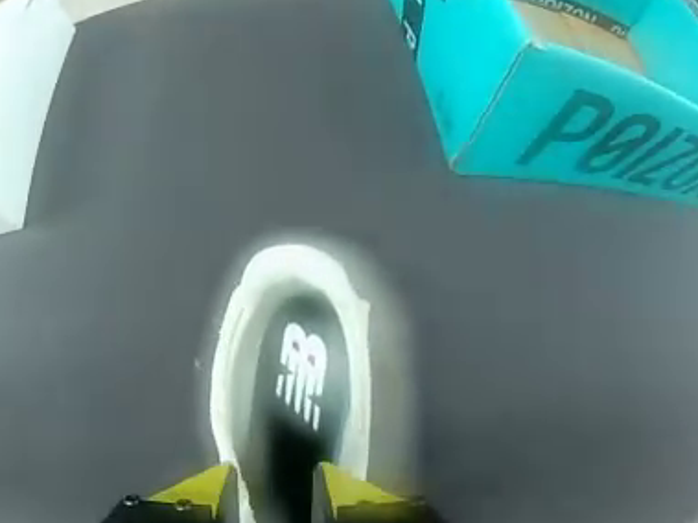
Give me the range from the camera to the surface at <560, 312>. I need it in inches. Just the number.
=> 11.6
Of the two, the surface at <453, 280> and the shoe at pixel <293, 273>, which one is farther back?
=> surface at <453, 280>
which is deeper the surface at <398, 50> or the dark insole at pixel <297, 376>
=> surface at <398, 50>
Tell me the distance from the viewpoint to the surface at <146, 142>. I need it in inches. Just the number.
=> 11.9
Range to the surface at <286, 260> in inches? Just the number.
=> 7.5
Between the shoe at pixel <293, 273> and the dark insole at pixel <297, 376>, what's the distance in inches? Just the number.
=> 2.6
Measure the straight-line distance from the surface at <453, 280> to the surface at <286, 260>. I need it in inches. Just the number.
=> 6.0
Does the gap between the lens and the surface at <166, 406> exceed 20 in? Write 1 for yes and 0 for no.
=> 0
